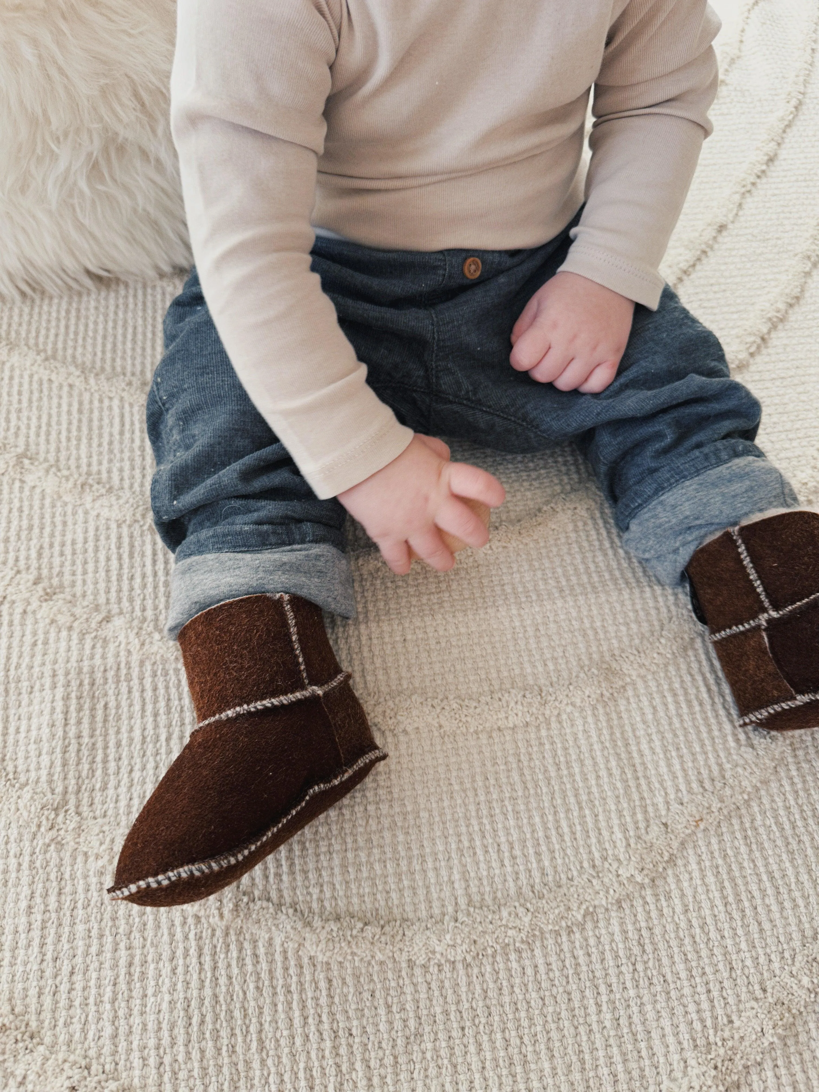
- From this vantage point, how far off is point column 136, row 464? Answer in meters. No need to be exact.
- 0.57 meters
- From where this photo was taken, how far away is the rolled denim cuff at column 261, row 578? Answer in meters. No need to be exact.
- 0.48 meters
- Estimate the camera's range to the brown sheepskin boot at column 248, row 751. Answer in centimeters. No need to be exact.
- 46 centimeters
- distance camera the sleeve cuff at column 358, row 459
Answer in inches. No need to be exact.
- 19 inches
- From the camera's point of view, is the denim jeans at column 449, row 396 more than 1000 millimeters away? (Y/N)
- N
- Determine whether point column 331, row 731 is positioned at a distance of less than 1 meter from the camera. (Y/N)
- Y
